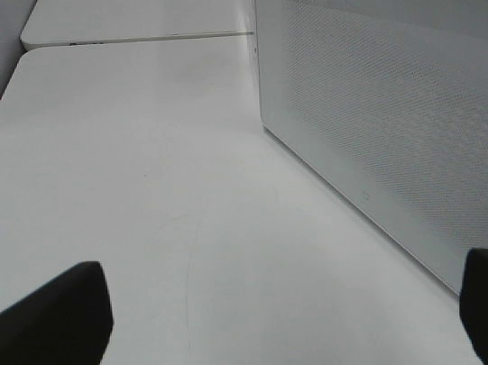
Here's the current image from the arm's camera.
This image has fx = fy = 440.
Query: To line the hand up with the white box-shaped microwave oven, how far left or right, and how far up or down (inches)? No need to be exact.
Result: 4 inches to the right and 1 inch up.
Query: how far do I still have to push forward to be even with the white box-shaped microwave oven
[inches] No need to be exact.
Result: 8 inches.
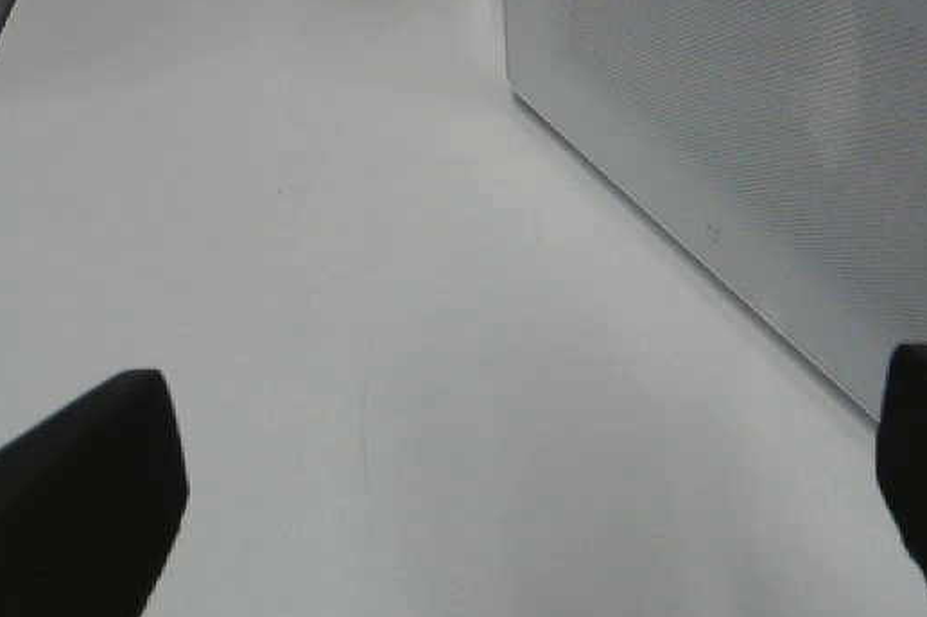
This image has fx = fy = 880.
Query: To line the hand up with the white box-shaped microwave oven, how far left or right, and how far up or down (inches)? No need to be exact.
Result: 4 inches to the right and 1 inch up.
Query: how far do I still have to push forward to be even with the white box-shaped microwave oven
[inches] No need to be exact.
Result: 9 inches.
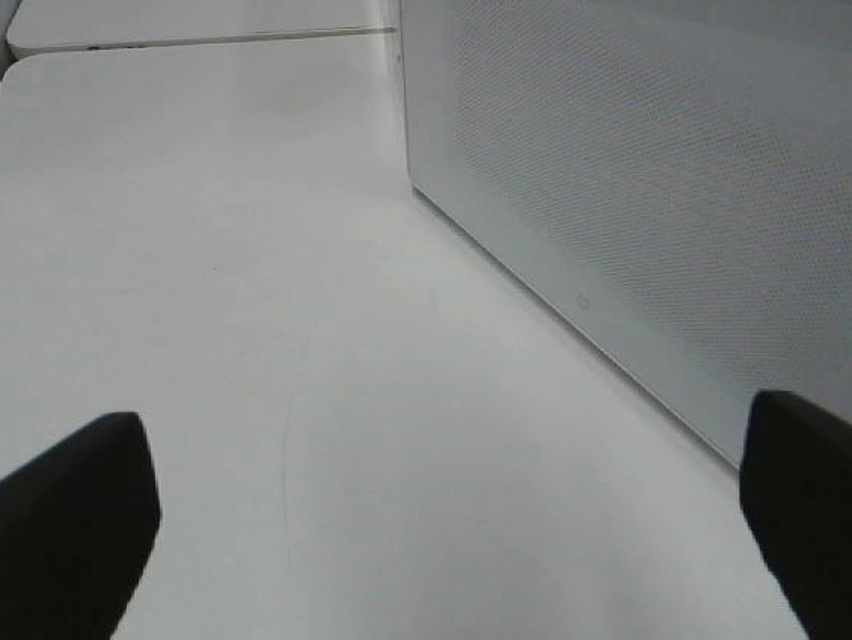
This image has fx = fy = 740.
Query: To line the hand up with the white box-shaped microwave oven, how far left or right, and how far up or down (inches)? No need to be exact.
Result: 4 inches to the right and 1 inch up.
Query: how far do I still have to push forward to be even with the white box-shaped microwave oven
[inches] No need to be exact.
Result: 8 inches.
